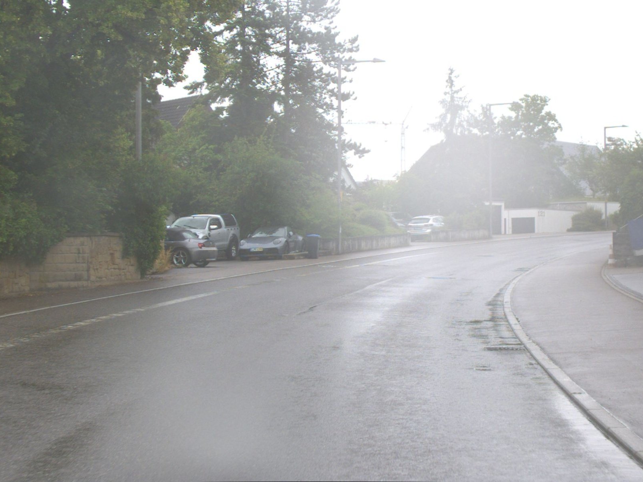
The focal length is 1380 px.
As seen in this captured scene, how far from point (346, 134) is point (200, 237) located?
34569 mm

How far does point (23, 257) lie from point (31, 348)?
10433 mm

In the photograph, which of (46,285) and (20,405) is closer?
(20,405)

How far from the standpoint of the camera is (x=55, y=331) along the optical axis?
60.2 feet

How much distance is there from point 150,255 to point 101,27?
20.8 ft

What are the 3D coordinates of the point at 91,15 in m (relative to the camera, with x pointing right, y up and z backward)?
(-4.37, 4.25, -26.08)

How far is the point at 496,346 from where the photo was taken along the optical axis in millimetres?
17115

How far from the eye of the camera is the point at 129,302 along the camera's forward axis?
24.7 meters

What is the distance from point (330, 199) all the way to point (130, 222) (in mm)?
26624

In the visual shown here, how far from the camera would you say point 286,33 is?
205 feet

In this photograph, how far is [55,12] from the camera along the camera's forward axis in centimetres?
2709

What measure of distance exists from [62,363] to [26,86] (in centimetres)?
1212

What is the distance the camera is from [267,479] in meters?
8.15

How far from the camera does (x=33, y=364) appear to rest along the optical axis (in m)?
14.2

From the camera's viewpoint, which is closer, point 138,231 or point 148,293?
point 148,293

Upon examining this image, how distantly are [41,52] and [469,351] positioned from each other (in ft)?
40.3

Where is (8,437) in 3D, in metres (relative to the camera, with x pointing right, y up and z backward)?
(-2.16, -1.35, -9.51)

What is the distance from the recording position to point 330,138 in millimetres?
65233

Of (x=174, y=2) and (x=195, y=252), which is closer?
(x=174, y=2)

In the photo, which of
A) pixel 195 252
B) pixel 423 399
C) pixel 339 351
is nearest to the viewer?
pixel 423 399

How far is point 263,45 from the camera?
6106cm

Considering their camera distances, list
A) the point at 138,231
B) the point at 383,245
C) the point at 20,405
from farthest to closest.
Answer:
the point at 383,245 > the point at 138,231 > the point at 20,405

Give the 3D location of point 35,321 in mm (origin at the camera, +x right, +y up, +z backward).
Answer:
(-4105, -1143, -19734)
